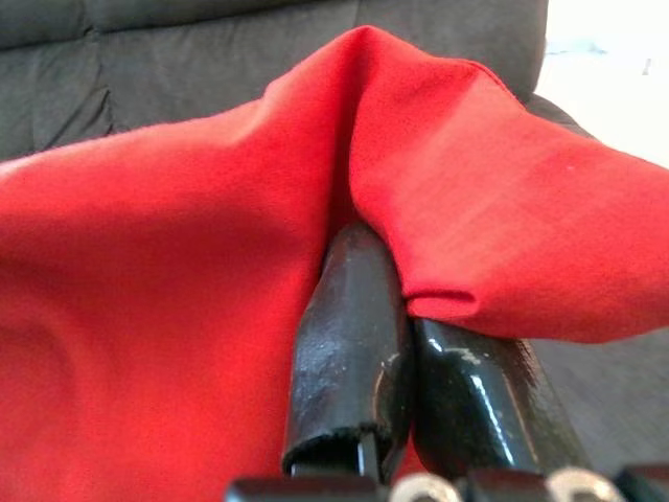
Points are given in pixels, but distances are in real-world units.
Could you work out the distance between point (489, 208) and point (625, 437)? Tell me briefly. The 3D distance between point (489, 208) and point (625, 437) comes to 11 inches.
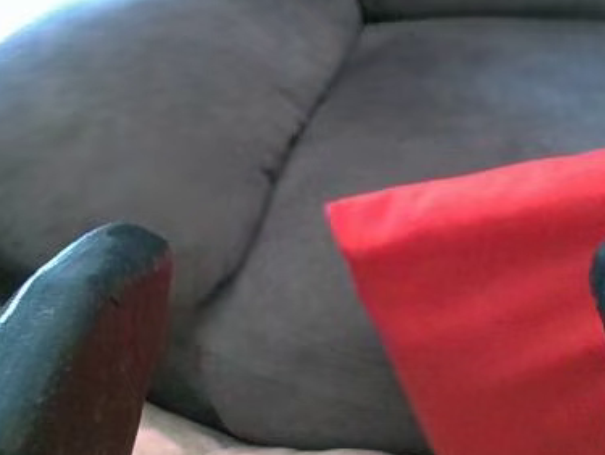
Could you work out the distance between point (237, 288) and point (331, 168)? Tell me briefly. The 3D distance between point (237, 288) and point (331, 168) comes to 5 inches.
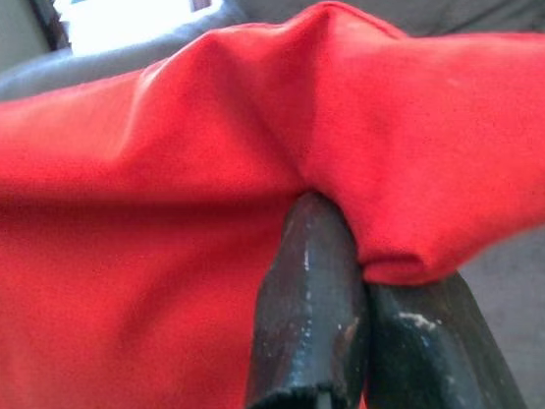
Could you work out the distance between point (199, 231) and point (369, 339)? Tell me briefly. The 3D distance between point (199, 231) and point (369, 339) comes to 2 inches.
